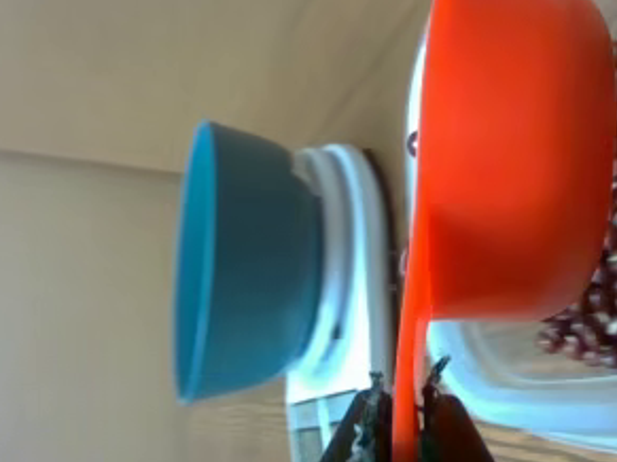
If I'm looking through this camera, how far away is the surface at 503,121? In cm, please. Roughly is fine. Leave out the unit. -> 9
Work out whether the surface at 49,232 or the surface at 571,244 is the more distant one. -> surface at 49,232
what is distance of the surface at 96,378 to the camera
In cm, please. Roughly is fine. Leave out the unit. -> 120
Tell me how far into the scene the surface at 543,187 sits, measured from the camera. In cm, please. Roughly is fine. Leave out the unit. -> 9
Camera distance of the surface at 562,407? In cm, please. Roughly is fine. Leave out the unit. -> 13
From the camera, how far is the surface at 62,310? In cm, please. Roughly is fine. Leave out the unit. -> 121
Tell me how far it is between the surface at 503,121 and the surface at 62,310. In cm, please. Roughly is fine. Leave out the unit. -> 120
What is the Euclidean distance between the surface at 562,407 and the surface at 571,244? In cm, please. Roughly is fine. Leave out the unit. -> 5
